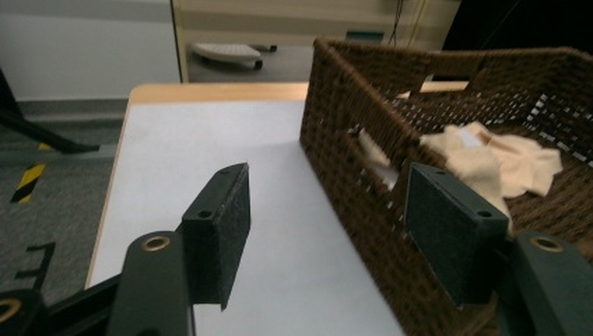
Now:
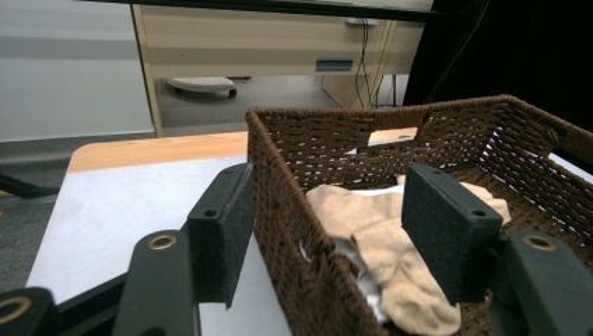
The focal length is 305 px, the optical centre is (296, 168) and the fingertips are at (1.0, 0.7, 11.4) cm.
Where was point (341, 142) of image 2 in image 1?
[397, 83]
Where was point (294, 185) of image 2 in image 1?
[374, 95]
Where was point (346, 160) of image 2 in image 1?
[398, 103]
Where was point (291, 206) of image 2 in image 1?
[371, 114]
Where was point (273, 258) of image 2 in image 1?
[336, 179]
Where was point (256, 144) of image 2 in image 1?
[325, 70]
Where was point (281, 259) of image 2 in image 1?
[349, 177]
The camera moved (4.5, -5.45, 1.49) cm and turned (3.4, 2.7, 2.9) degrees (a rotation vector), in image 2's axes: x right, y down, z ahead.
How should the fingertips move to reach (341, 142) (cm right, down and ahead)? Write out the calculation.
Match in image 1: (397, 83)
Lens distortion: small
Without the rotation = (397, 83) rotated by (-3.4, -2.7, -2.9) degrees = (376, 99)
Disparity in y = 99 - 142 = -43 px
Pixels from centre = 99 - 168 = -69 px
Depth = (focal length · move down - pixels from centre · move ahead) / disparity = (305 · (-5.45) - (-69) · 1.49) / (-43) = (-1662.25 - (-102.81)) / (-43) = -1559.44 / (-43) = 36.3 cm
Right of the camera = (x - centre x) · depth / focal length = (341 - 296) · 36.3 / 305 = 5.4 cm
Down from the camera = (y - centre y) · depth / focal length = (142 - 168) · 36.3 / 305 = -3.1 cm
Offset = (right, down, depth) - fingertips = (5.4, -3.1, 36.3) - (1.0, 0.7, 11.4) = (4.4, -3.8, 24.9) cm
Would the fingertips close on that exact spot? no
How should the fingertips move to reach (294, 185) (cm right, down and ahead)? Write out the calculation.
Match in image 1: (374, 95)
Lens distortion: small
Without the rotation = (374, 95) rotated by (-3.4, -2.7, -2.9) degrees = (355, 111)
Disparity in y = 111 - 185 = -74 px
Pixels from centre = 111 - 168 = -57 px
Depth = (focal length · move down - pixels from centre · move ahead) / disparity = (305 · (-5.45) - (-57) · 1.49) / (-74) = (-1662.25 - (-84.93)) / (-74) = -1577.32 / (-74) = 21.3 cm
Right of the camera = (x - centre x) · depth / focal length = (294 - 296) · 21.3 / 305 = -0.1 cm
Down from the camera = (y - centre y) · depth / focal length = (185 - 168) · 21.3 / 305 = 1.2 cm
Offset = (right, down, depth) - fingertips = (-0.1, 1.2, 21.3) - (1.0, 0.7, 11.4) = (-1.1, 0.5, 9.9) cm
Would the fingertips close on that exact spot? no
